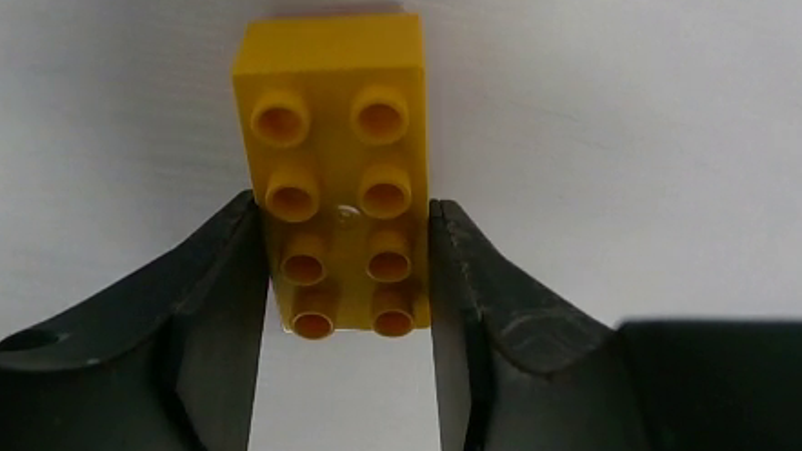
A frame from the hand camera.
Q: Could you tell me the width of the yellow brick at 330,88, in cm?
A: About 3.2 cm.
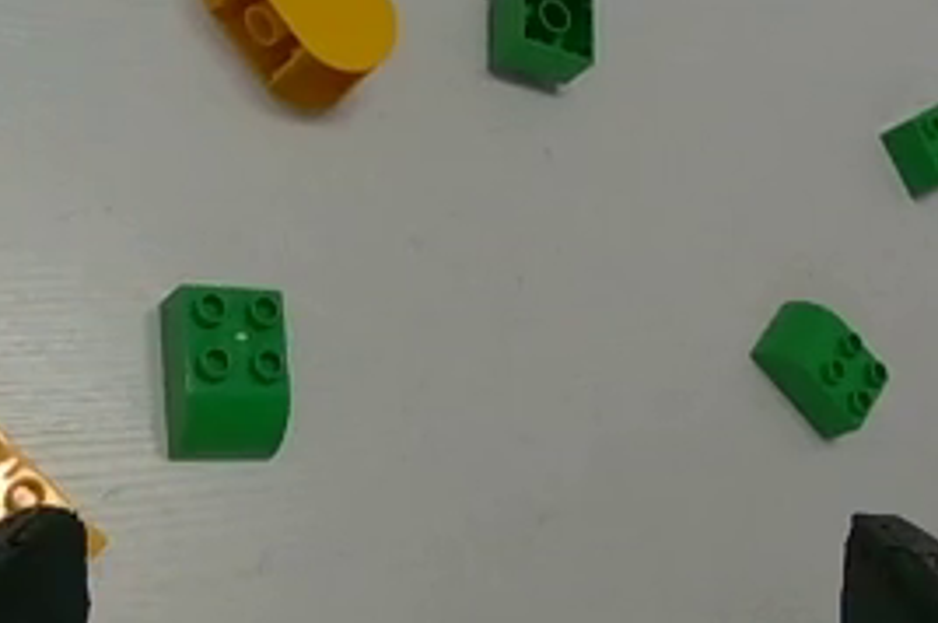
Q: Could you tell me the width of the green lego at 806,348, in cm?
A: About 3.4 cm.
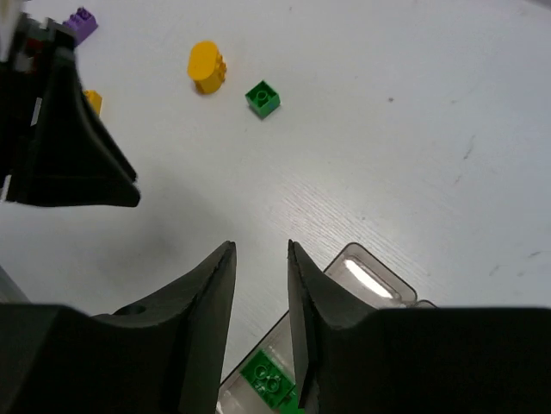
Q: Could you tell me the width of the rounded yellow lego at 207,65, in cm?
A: About 5.1 cm.
